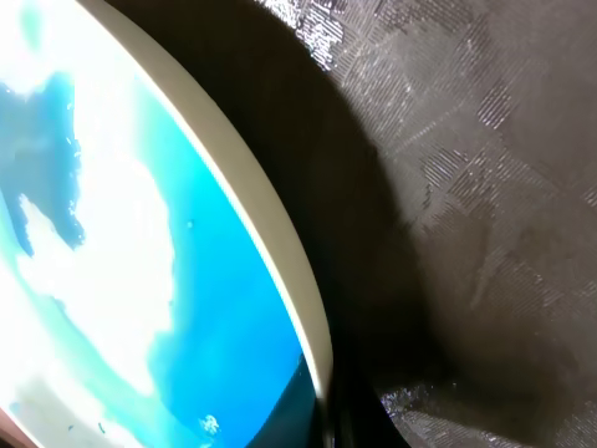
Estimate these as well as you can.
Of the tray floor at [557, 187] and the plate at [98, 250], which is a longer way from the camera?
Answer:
plate
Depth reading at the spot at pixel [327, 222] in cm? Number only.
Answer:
8.1
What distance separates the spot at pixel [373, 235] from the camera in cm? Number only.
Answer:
7.7
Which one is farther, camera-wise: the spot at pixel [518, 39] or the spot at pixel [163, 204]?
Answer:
spot at pixel [163, 204]
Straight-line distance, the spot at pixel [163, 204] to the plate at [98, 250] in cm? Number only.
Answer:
4.3
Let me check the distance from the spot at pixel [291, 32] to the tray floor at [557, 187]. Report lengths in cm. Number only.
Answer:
5.0
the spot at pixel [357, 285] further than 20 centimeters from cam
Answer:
no
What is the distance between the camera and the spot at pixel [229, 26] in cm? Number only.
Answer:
7.7
